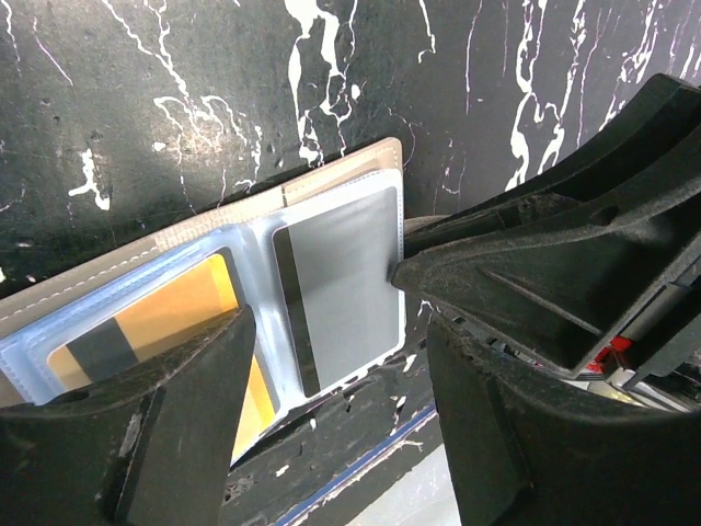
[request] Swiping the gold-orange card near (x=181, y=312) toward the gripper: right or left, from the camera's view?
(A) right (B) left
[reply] A
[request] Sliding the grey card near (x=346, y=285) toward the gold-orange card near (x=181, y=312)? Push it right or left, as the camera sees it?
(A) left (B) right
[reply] A
